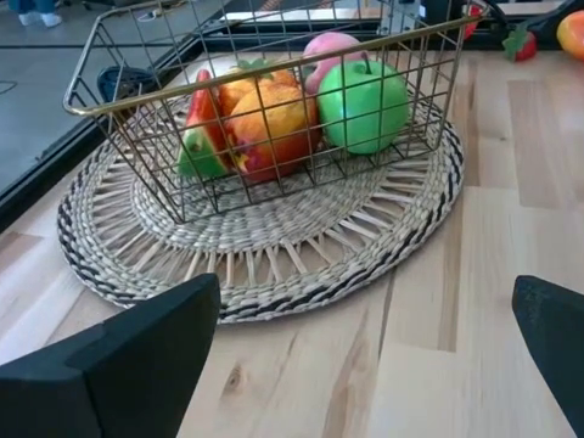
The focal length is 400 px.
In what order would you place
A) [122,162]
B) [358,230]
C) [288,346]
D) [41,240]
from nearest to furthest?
1. [288,346]
2. [358,230]
3. [41,240]
4. [122,162]

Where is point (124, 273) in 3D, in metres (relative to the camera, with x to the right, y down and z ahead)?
(-0.129, 0.042, 0.319)

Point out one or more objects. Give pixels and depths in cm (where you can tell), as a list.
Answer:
- orange-yellow pepper (267, 122)
- woven mat (246, 260): 30.9 cm

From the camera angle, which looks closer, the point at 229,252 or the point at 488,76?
the point at 229,252

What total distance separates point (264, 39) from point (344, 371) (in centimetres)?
51.6

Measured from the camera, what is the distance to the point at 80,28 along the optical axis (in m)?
3.811

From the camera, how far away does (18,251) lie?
37.4cm

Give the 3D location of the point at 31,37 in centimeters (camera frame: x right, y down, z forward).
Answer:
(-235.6, -165.3, 383.6)

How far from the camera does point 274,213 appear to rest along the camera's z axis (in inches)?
13.32

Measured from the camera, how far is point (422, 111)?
412 mm

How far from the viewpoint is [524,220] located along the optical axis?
287 mm

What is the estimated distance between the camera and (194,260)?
12.43 inches

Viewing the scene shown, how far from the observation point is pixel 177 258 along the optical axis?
0.324 metres

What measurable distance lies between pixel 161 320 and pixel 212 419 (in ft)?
0.597

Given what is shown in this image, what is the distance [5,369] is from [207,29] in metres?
0.675

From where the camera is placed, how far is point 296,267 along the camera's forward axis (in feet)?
0.970

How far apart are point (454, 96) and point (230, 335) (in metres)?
0.350

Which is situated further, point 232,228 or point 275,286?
point 232,228
